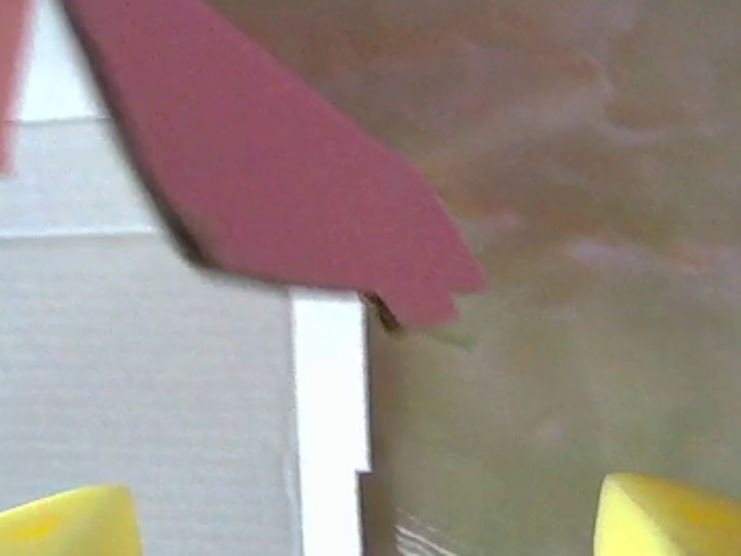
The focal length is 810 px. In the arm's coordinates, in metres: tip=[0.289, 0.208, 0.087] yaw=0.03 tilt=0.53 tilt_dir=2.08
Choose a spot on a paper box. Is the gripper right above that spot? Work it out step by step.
Paper box: pixel (25, 237)
Going straight down, the gripper lands at: (462, 391)
Gap right in the picture ≈ -0.101 m
Gap up in the picture ≈ 0.034 m
Picture right, in the arm's axes = (cos(yaw), sin(yaw)) = (cos(0.03), sin(0.03)) = (1.000, 0.030)
Picture up, in the arm's axes = (-sin(yaw), cos(yaw)) = (-0.030, 1.000)
Move = gap right * picture right + gap up * picture up = -0.101 * (1.000, 0.030) + 0.034 * (-0.030, 1.000) = (-0.102, 0.031) m
Target = tip + move = (0.289, 0.208) + (-0.102, 0.031) = (0.187, 0.239) m
Distance to move = sqrt((-0.102)^2 + 0.031^2) = 0.107 m
Lined up (within 0.02 m)? 0.107 >= 0.02, so no
